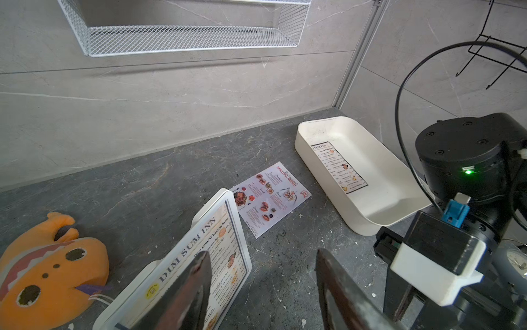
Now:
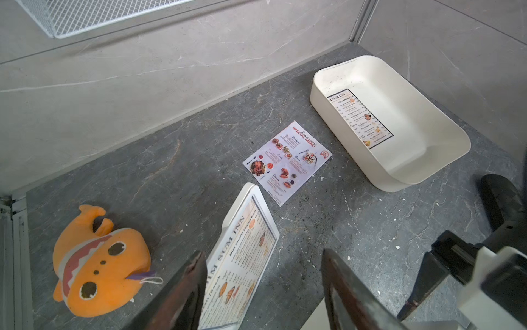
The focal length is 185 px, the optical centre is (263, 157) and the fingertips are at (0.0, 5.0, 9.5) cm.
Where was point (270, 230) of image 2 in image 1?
[242, 254]
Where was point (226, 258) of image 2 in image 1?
[190, 257]
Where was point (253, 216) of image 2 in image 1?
[225, 224]
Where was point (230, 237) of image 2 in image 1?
[198, 234]
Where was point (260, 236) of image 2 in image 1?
[229, 254]
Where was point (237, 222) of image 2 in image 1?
[207, 222]
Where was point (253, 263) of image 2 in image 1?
[218, 286]
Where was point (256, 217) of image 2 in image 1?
[228, 228]
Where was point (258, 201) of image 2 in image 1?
[231, 211]
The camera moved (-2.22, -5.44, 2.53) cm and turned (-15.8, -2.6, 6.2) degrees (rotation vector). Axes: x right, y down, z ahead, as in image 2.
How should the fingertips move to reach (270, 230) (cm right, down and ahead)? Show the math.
Match in image 1: (242, 254)
Lens distortion: small
Corrected for the turn = (242, 254) rotated by (15.8, 2.6, -6.2) degrees = (259, 197)
Parallax in y = 197 - 230 = -33 px
Pixels from centre = 197 - 157 = 40 px
Depth = (focal length * move down - pixels from centre * move ahead) / parallax = (185 * (-5.44) - 40 * 2.53) / (-33) = (-1006.4 - 101.2) / (-33) = -1107.6 / (-33) = 33.6 cm
Right of the camera ≈ 1.4 cm
Down from the camera ≈ 12.4 cm
Offset = (right, down, depth) - fingertips = (1.4, 12.4, 33.6) - (0.0, 5.0, 9.5) = (1.4, 7.4, 24.1) cm
Between the fingers? no
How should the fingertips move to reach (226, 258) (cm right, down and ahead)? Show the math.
Match in image 1: (190, 257)
Lens distortion: small
Corrected for the turn = (190, 257) rotated by (15.8, 2.6, -6.2) degrees = (214, 203)
Parallax in y = 203 - 258 = -55 px
Pixels from centre = 203 - 157 = 46 px
Depth = (focal length * move down - pixels from centre * move ahead) / parallax = (185 * (-5.44) - 46 * 2.53) / (-55) = (-1006.4 - 116.38) / (-55) = -1122.78 / (-55) = 20.4 cm
Right of the camera ≈ -4.1 cm
Down from the camera ≈ 10.3 cm
Offset = (right, down, depth) - fingertips = (-4.1, 10.3, 20.4) - (0.0, 5.0, 9.5) = (-4.1, 5.3, 10.9) cm
Between the fingers? no
